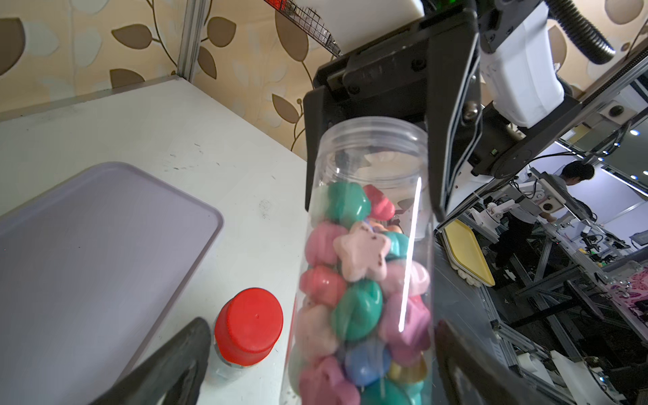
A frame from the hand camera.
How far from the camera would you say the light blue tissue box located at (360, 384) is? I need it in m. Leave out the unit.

Not found.

Using depth, how far is the point at (62, 169) from the purple tray located at (88, 245)? I need it in m. Leave out the unit.

0.143

